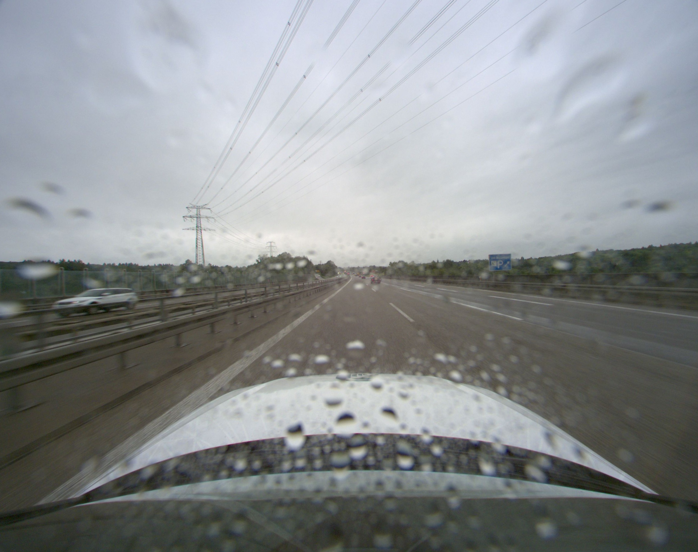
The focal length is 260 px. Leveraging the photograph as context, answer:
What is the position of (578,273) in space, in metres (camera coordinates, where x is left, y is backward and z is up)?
(-15.74, -18.27, 0.06)

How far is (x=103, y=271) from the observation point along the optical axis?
2648 cm

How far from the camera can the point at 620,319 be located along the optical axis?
8336 mm

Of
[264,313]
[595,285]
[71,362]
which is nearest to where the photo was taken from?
[71,362]

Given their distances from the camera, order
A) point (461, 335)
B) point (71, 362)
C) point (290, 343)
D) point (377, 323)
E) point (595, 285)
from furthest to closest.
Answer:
1. point (595, 285)
2. point (377, 323)
3. point (461, 335)
4. point (290, 343)
5. point (71, 362)

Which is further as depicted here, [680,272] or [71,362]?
[680,272]

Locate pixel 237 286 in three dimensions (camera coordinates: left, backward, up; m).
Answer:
(24.62, -54.99, -2.50)

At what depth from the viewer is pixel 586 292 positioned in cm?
1745

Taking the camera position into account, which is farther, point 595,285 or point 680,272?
point 595,285

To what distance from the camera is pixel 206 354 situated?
5.21 metres

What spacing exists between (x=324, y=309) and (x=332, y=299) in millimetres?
5793

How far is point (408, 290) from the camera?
28500mm

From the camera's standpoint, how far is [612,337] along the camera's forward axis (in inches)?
244

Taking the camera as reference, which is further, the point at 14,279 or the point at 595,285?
the point at 14,279

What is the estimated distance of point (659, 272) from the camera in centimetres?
1322

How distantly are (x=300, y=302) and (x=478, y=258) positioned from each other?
21.5 m

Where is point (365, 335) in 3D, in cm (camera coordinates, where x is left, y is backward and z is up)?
(-31, -682, -158)

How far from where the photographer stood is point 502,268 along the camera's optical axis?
92.1 feet

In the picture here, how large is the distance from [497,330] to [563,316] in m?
4.00

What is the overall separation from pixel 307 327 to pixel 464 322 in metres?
5.08

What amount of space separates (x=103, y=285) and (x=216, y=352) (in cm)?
3060

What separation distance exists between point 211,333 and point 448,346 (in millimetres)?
5995

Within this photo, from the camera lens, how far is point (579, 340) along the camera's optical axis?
5981 mm
